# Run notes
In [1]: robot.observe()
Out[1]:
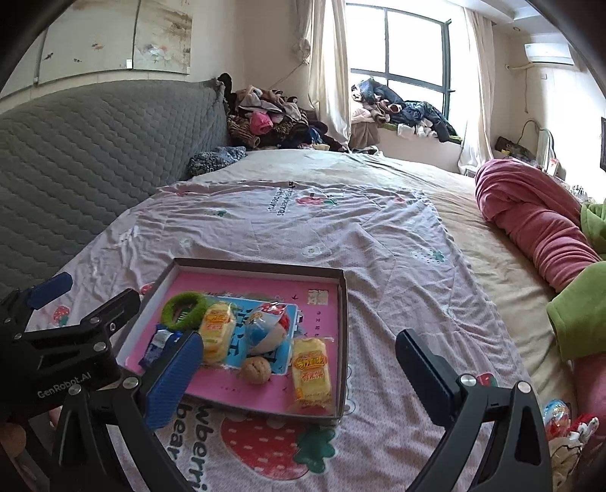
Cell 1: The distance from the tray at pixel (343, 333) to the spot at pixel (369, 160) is 119 cm.
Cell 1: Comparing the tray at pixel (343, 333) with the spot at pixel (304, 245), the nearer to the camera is the tray at pixel (343, 333).
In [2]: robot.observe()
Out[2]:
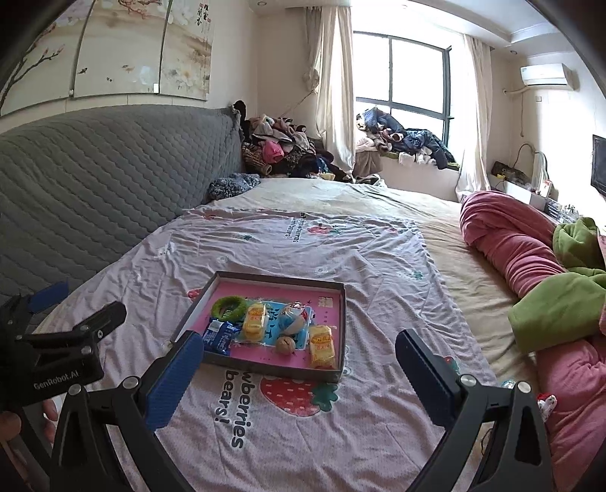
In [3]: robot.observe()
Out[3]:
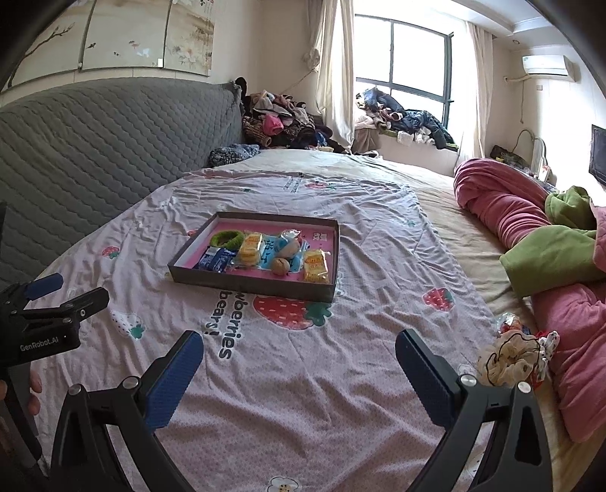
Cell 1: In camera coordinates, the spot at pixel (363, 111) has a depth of 201 cm.
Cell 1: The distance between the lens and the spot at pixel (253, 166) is 105 cm.
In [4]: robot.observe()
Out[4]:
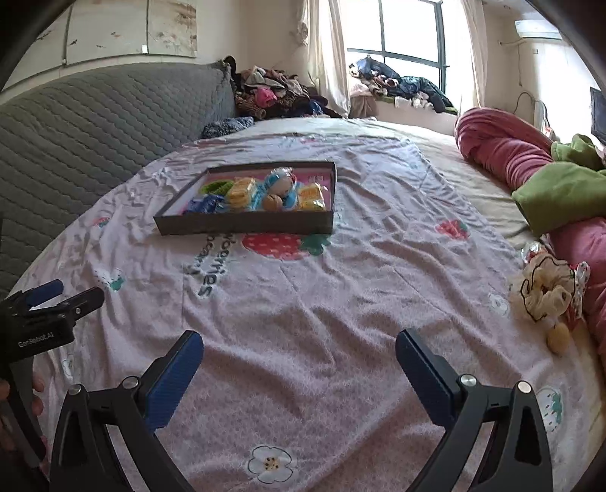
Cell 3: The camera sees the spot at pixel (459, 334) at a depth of 29 cm.
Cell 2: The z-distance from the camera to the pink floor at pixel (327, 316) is 46 cm.
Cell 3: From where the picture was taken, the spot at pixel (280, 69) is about 197 cm away.
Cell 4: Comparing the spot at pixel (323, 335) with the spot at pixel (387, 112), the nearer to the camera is the spot at pixel (323, 335).
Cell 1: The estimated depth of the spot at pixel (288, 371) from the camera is 26 cm.
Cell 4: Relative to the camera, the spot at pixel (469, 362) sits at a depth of 14 cm.
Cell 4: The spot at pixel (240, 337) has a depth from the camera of 19 cm.
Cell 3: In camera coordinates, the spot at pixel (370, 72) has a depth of 234 cm.
